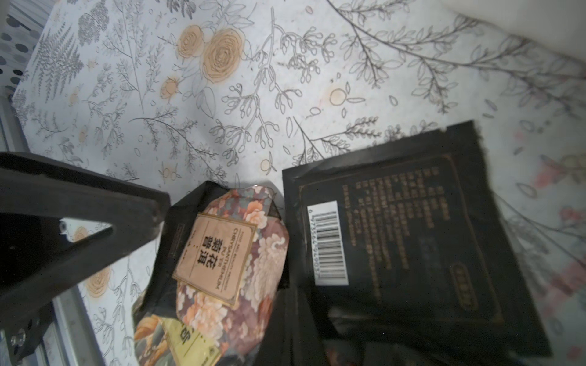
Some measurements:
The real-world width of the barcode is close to 1.5 cm.
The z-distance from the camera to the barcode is 9.5 cm.
